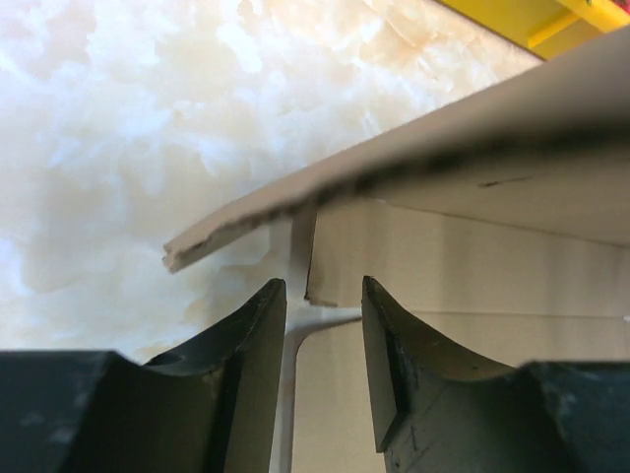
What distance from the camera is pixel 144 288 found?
0.500 ft

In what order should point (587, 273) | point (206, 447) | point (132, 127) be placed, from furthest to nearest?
point (587, 273), point (132, 127), point (206, 447)

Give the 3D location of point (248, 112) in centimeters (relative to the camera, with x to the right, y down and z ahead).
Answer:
(-3.4, -6.0, 18.5)

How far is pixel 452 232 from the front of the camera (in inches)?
9.29

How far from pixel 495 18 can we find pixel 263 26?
0.18m

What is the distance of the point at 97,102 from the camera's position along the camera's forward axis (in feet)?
0.50

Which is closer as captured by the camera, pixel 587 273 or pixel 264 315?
pixel 264 315

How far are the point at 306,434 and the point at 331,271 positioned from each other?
7.6cm

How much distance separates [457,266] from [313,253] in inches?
3.92

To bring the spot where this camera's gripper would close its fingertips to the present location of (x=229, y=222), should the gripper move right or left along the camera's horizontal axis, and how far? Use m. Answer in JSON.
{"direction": "left", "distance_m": 0.040}

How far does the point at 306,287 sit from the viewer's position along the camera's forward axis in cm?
18.6

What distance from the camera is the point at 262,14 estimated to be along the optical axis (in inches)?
7.73

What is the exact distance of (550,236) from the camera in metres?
0.28

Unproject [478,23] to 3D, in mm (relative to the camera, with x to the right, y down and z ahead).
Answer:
(117, -157, 280)

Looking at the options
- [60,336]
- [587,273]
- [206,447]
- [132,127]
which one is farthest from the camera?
[587,273]

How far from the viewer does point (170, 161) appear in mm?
164

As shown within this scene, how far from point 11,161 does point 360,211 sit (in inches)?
5.91

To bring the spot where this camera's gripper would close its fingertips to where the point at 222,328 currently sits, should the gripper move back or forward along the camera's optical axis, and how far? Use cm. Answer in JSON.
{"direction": "back", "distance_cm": 5.6}

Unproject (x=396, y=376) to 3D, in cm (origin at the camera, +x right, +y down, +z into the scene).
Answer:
(1.7, 3.0, 8.3)

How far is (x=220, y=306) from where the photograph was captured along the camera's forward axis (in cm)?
16.6

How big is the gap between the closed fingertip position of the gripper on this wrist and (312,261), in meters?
0.04

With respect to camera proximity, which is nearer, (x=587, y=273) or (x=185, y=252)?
(x=185, y=252)

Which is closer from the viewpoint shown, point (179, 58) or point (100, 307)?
point (100, 307)

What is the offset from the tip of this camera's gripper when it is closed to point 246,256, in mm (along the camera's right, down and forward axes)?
(-34, -10, 25)

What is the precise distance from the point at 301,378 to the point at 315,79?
0.15 meters

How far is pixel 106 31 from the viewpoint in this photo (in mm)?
159

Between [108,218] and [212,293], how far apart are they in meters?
0.05
